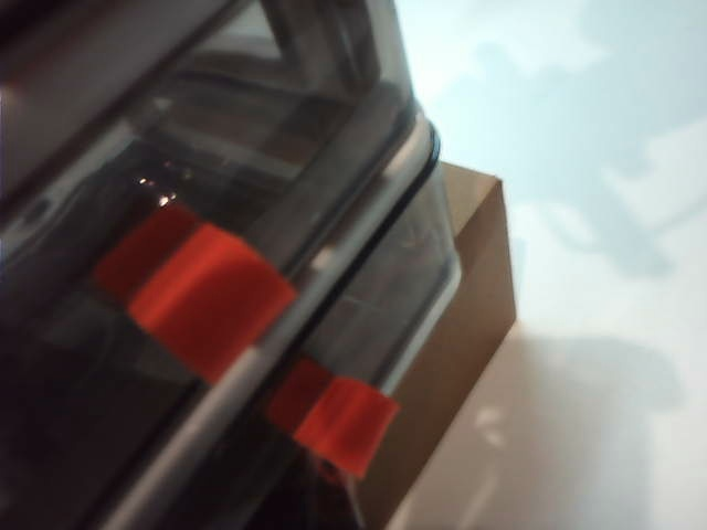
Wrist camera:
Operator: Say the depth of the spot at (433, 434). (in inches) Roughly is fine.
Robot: 8 inches
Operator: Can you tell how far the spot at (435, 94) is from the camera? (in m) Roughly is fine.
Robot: 0.35 metres
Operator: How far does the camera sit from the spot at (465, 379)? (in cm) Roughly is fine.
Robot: 21 centimetres
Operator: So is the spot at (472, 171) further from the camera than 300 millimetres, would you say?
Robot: no
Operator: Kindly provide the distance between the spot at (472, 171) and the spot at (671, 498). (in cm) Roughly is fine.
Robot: 13 centimetres
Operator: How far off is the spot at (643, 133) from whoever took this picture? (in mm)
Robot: 272 millimetres
